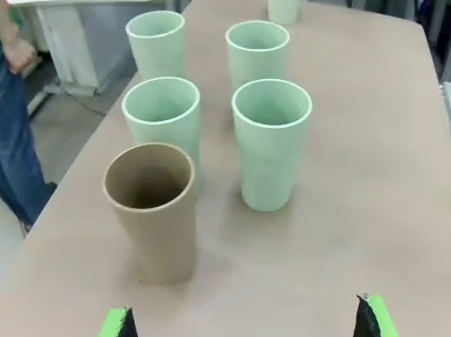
the pale mint green matte tumbler at column 272, row 107 span across:
3 in.
the tan-brown matte tapered tumbler at column 150, row 190 depth from viewpoint:
18 in.
